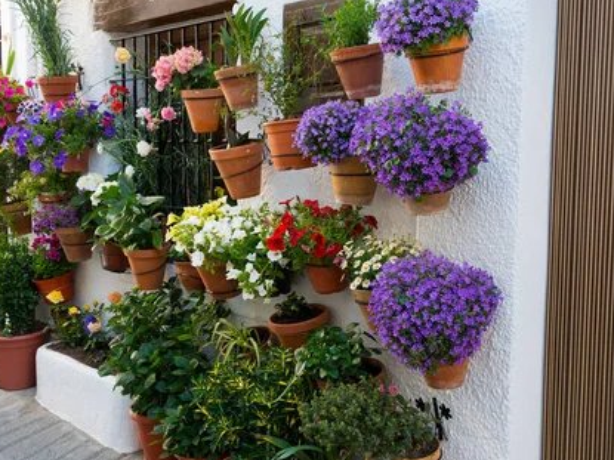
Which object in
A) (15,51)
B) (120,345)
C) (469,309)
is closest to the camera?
(469,309)

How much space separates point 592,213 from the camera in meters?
3.07

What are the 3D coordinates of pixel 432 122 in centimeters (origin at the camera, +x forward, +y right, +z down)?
(294, 49, -42)

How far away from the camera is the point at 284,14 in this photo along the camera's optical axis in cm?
396

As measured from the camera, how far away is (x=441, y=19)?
9.51 feet

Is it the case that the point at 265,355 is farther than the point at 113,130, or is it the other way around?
the point at 113,130

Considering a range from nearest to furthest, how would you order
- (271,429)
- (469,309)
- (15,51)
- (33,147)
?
1. (469,309)
2. (271,429)
3. (33,147)
4. (15,51)

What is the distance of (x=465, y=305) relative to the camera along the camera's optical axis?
2.91 m

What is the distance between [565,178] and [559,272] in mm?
395

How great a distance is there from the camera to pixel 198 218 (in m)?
4.16

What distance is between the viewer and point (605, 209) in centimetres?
303

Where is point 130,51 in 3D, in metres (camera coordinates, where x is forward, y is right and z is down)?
(5.48, -1.30, -1.32)

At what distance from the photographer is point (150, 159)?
17.2 feet

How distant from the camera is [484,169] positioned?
10.3ft

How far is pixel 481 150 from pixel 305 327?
135 cm

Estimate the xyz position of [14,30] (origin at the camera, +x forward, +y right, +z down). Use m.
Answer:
(6.32, -2.51, -1.71)

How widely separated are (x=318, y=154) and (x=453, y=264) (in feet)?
2.54

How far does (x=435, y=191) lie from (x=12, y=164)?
13.3ft

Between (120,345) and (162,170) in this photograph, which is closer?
(120,345)

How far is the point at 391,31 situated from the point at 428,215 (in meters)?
0.76

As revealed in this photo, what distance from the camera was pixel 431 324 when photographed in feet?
9.41

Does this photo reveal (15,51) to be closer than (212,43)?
No

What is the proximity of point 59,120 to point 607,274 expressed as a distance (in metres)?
3.78
